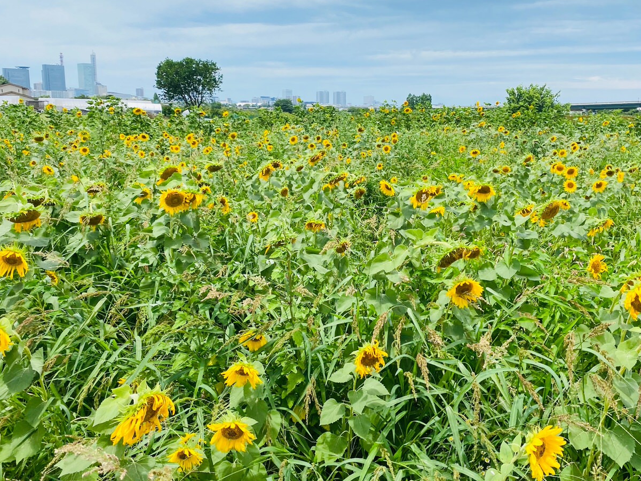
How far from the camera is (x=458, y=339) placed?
180cm

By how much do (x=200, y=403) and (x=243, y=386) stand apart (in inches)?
23.9

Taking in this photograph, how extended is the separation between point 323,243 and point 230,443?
1.23m

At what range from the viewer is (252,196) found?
3.75 m

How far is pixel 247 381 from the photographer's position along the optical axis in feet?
4.99

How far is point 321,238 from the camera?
2474mm

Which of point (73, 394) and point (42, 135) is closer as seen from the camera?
point (73, 394)

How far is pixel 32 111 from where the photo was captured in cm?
835

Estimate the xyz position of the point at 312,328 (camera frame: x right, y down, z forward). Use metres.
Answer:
(-0.03, 0.40, 2.01)

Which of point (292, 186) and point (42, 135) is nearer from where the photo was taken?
point (292, 186)

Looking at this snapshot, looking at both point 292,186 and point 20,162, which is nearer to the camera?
point 292,186

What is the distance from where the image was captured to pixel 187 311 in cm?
222

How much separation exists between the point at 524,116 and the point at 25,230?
10586 mm

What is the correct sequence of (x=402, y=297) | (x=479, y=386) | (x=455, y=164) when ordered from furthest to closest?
(x=455, y=164) → (x=402, y=297) → (x=479, y=386)

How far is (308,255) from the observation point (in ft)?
7.03

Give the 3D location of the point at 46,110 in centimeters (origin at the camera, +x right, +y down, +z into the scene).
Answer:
(-531, -253, 888)

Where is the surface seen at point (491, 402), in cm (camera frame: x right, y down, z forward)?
(73, 69, 185)

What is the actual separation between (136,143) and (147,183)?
13.0 feet

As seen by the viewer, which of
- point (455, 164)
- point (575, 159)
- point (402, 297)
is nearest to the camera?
point (402, 297)

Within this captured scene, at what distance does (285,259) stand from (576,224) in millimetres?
1812

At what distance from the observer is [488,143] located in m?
8.36

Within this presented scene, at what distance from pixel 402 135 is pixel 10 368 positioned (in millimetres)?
7964

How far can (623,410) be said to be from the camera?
4.11ft
